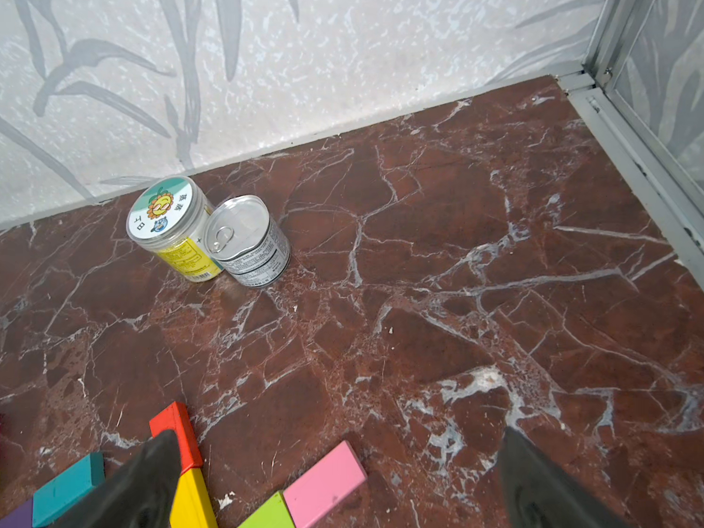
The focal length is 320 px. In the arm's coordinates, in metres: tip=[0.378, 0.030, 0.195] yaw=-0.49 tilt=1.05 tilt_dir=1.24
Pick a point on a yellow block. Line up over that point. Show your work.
Yellow block: pixel (188, 525)
Spot straight below the gripper: (402, 465)
Gap right in the image ≈ -0.173 m
Gap up in the image ≈ -0.040 m
Image right, in the arm's axes = (cos(yaw), sin(yaw)) = (cos(-0.49), sin(-0.49)) = (0.882, -0.471)
Image up, in the arm's axes = (-sin(yaw), cos(yaw)) = (0.471, 0.882)
Move = gap right × image right + gap up × image up = -0.173 × (0.882, -0.471) + (-0.040) × (0.471, 0.882) = (-0.171, 0.046) m
Goal = tip + move = (0.378, 0.030) + (-0.171, 0.046) = (0.207, 0.076) m
Length of the move = √((-0.171)² + 0.046²) = 0.177 m
Lined up before moving (within 0.02 m)? 0.177 ≥ 0.02, so no
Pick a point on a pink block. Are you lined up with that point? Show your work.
Pink block: pixel (333, 478)
Spot straight below the gripper: (402, 465)
Gap right in the image ≈ -0.053 m
Gap up in the image ≈ -0.009 m
Image right, in the arm's axes = (cos(yaw), sin(yaw)) = (cos(-0.49), sin(-0.49)) = (0.882, -0.471)
Image up, in the arm's axes = (-sin(yaw), cos(yaw)) = (0.471, 0.882)
Move = gap right × image right + gap up × image up = -0.053 × (0.882, -0.471) + (-0.009) × (0.471, 0.882) = (-0.051, 0.017) m
Goal = tip + move = (0.378, 0.030) + (-0.051, 0.017) = (0.327, 0.047) m
Length of the move = √((-0.051)² + 0.017²) = 0.054 m
Lined up (within 0.02 m)? 0.054 ≥ 0.02, so no
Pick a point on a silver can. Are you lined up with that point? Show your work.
Silver can: pixel (248, 244)
Spot straight below the gripper: (402, 465)
Gap right in the image ≈ -0.126 m
Gap up in the image ≈ 0.171 m
Image right, in the arm's axes = (cos(yaw), sin(yaw)) = (cos(-0.49), sin(-0.49)) = (0.882, -0.471)
Image up, in the arm's axes = (-sin(yaw), cos(yaw)) = (0.471, 0.882)
Move = gap right × image right + gap up × image up = -0.126 × (0.882, -0.471) + 0.171 × (0.471, 0.882) = (-0.031, 0.210) m
Goal = tip + move = (0.378, 0.030) + (-0.031, 0.210) = (0.347, 0.240) m
Length of the move = √((-0.031)² + 0.210²) = 0.212 m
Lined up (within 0.02 m)? 0.212 ≥ 0.02, so no
